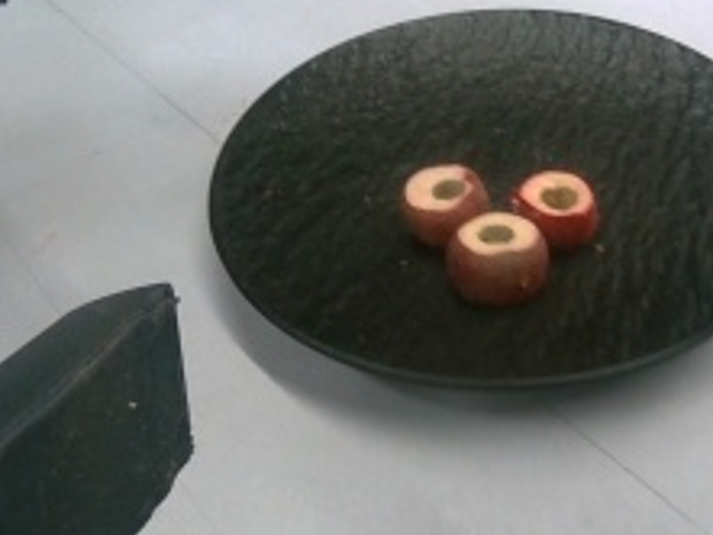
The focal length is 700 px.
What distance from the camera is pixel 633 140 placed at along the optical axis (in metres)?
0.26

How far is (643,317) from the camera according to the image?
19.5 centimetres

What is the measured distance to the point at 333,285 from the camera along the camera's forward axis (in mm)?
229

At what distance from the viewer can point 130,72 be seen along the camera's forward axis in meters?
0.38

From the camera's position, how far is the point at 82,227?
11.62 inches

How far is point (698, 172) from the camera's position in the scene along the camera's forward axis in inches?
9.38

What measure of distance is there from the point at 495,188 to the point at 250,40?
18.9cm

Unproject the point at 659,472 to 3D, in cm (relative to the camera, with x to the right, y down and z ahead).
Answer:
(8.3, 5.6, 18.3)

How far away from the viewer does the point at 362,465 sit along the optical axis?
0.20m

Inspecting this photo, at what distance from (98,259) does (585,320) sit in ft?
0.60

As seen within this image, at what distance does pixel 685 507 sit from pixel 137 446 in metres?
0.15

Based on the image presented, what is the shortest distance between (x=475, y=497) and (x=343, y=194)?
0.411 ft

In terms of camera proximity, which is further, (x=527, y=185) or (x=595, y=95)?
(x=595, y=95)

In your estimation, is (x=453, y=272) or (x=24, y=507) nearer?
(x=24, y=507)

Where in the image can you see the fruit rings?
(501, 227)

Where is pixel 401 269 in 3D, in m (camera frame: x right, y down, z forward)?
(0.016, 0.001, 0.235)

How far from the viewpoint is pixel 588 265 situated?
0.727 ft

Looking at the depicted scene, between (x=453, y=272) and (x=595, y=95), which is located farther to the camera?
(x=595, y=95)
